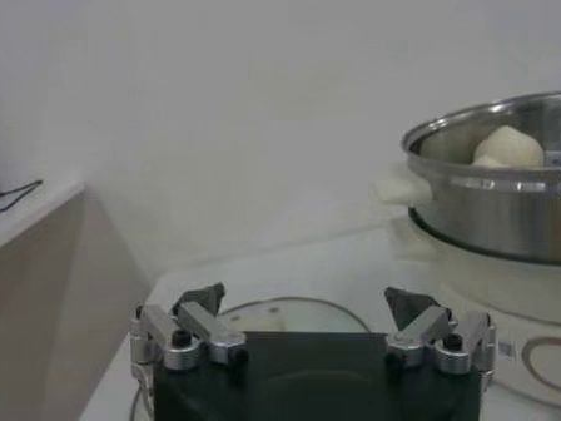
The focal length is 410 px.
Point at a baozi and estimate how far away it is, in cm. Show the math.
Pixel: (511, 148)
Opposite edges: (477, 145), (540, 148)
Span in pixels = √((540 − 477)² + (148 − 145)²) = 63 px
True span ≈ 6.8 cm
Distance from the camera = focal length × true span / span in pixels = 410 × 6.8 / 63 = 44.3 cm
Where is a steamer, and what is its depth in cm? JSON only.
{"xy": [551, 197], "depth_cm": 28.1}
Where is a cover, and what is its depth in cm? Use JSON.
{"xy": [288, 315], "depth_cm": 55.6}
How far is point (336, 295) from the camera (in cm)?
57.8
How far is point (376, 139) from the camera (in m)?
0.696
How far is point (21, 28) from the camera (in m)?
0.644
